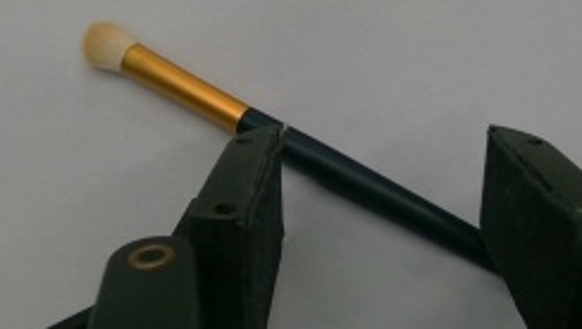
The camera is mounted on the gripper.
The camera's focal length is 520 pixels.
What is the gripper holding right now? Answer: Nothing, its jaws are open
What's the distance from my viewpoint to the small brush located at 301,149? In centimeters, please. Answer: 12.1 cm.
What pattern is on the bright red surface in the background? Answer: The surface is plain pale grey, not red
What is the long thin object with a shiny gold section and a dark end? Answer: It is a makeup brush with pale, soft bristles.
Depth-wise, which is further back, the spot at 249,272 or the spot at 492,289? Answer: The spot at 492,289.
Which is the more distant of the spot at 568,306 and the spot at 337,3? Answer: The spot at 337,3.
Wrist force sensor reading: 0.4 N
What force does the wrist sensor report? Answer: 0.4 N
